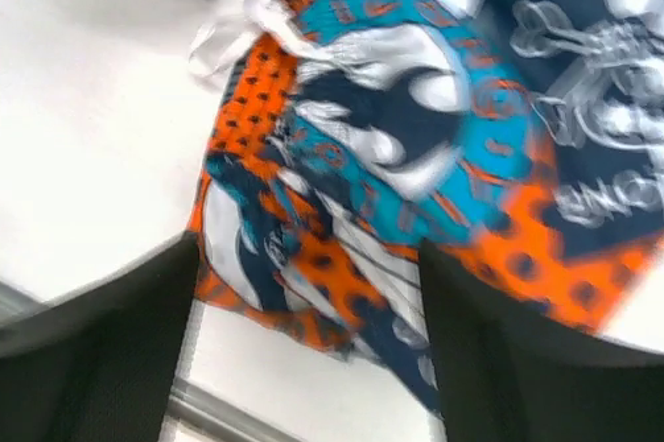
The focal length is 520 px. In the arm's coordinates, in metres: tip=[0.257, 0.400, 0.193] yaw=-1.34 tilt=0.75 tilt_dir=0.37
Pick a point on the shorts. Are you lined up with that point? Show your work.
Shorts: at (434, 100)
Where the gripper would land if it went straight down: (346, 191)
Offset right in the image ≈ 0.041 m
Offset up in the image ≈ 0.044 m
Image right, in the arm's axes = (cos(yaw), sin(yaw)) = (cos(-1.34), sin(-1.34)) = (0.229, -0.973)
Image up, in the arm's axes = (-sin(yaw), cos(yaw)) = (0.973, 0.229)
Move = offset right × image right + offset up × image up = 0.041 × (0.229, -0.973) + 0.044 × (0.973, 0.229) = (0.052, -0.030) m
Goal = tip + move = (0.257, 0.400) + (0.052, -0.030) = (0.309, 0.370) m
Distance to move = √(0.052² + (-0.030)²) = 0.060 m
Lined up (within 0.02 m)? 0.060 ≥ 0.02, so no
